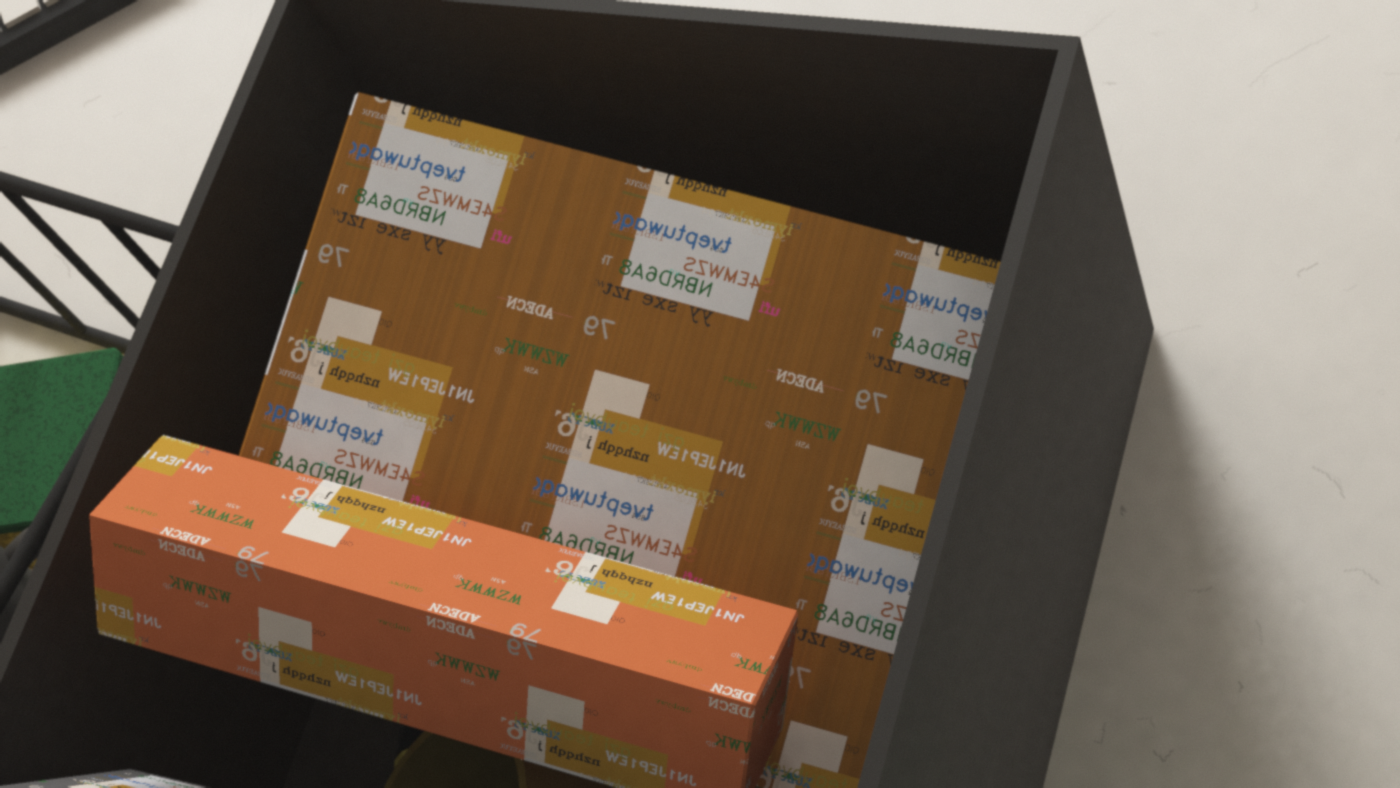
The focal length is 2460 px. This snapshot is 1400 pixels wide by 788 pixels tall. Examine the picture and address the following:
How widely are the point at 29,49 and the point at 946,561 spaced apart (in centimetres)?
56.2

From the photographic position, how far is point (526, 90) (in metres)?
0.799

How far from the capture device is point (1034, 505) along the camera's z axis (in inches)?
28.00

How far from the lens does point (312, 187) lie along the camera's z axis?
808mm

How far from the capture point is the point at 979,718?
2.248ft

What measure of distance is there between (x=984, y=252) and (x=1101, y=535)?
100mm

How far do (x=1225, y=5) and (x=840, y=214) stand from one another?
17.9 cm

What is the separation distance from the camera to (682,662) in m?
0.629

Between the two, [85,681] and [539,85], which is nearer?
[85,681]

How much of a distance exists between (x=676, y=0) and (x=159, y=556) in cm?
38.3

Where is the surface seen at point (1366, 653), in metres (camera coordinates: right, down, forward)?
(0.206, 0.080, 0.760)

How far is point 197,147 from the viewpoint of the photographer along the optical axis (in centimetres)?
99.2

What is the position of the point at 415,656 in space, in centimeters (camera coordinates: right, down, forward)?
(-7.5, 6.9, 64.7)

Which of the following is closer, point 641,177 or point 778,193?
point 641,177

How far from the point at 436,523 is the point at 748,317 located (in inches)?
4.20

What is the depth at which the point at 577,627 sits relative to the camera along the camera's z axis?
637 mm

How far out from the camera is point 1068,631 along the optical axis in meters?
0.773

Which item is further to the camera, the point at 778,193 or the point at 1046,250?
the point at 778,193

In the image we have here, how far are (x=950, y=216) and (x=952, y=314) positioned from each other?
105 millimetres

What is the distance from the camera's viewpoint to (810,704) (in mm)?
676

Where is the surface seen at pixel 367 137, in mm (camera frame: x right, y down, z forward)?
(-96, -74, 713)
